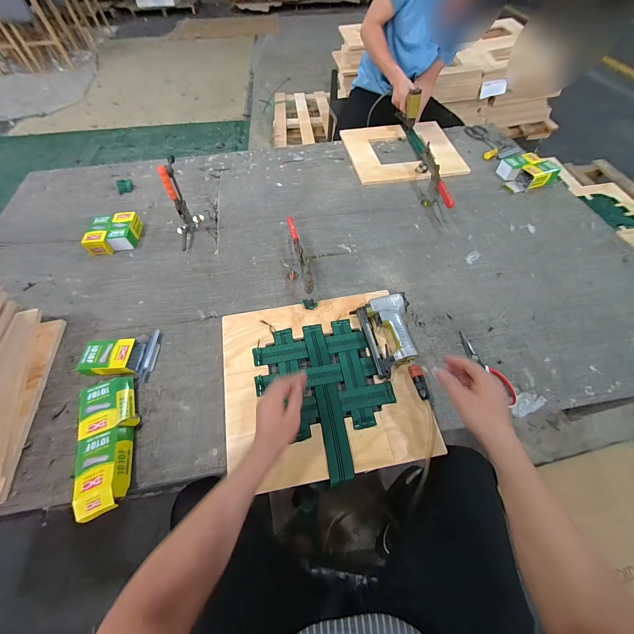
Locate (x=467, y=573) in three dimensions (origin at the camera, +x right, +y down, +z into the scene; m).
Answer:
(0.263, 0.449, 0.480)

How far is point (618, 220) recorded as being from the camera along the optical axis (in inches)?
49.30

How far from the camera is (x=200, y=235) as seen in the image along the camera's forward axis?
88.3 cm

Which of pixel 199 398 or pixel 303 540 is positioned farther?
pixel 303 540

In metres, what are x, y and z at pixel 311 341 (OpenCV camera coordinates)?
(-0.013, 0.059, 0.656)

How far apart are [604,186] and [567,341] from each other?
1.356m

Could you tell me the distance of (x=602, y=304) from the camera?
0.700 m

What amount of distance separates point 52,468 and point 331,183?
110.1cm

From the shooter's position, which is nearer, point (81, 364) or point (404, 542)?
point (404, 542)

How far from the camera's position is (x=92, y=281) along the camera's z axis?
0.794 meters

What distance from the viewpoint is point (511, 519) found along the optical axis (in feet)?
1.221

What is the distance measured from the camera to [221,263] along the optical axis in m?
0.824

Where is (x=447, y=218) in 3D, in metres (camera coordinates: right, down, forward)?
(0.434, -0.330, 0.915)

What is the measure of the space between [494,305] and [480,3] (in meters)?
1.243

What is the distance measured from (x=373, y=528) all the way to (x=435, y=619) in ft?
1.508

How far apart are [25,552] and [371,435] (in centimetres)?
120.0

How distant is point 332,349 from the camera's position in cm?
64.7

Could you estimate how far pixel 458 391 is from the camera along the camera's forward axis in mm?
443

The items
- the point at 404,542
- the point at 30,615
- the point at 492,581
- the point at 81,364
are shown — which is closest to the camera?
the point at 492,581

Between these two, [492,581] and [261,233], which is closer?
[492,581]

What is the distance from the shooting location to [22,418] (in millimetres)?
575

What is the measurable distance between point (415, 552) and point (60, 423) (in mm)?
765

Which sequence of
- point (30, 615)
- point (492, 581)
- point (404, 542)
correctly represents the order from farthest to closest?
point (30, 615) > point (404, 542) > point (492, 581)
